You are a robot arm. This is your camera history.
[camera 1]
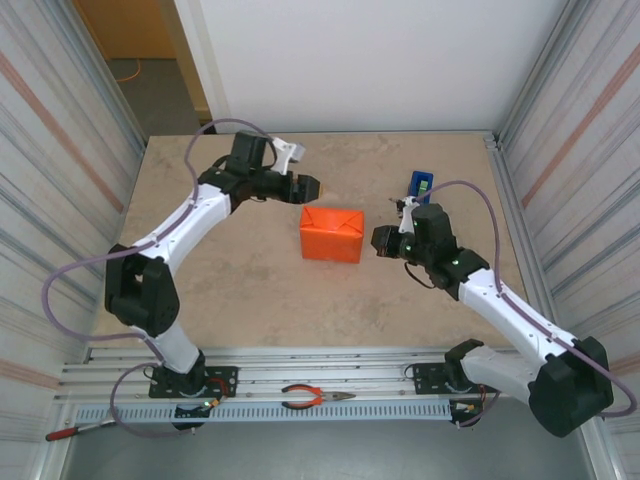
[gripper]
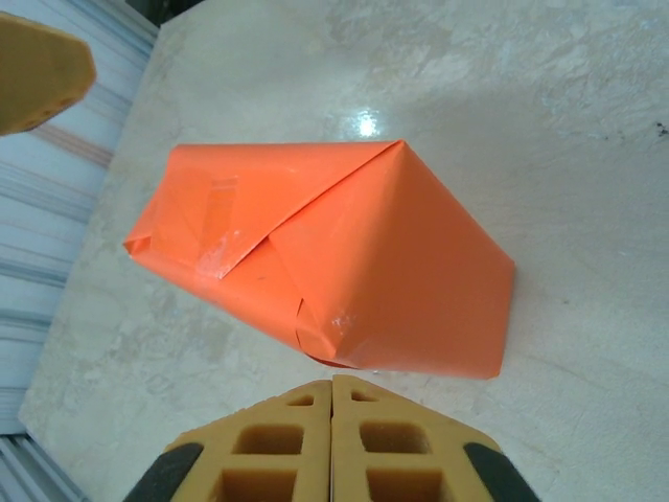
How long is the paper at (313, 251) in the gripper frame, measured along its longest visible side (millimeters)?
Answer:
about 211 mm
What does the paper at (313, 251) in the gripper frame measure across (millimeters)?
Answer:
about 78 mm
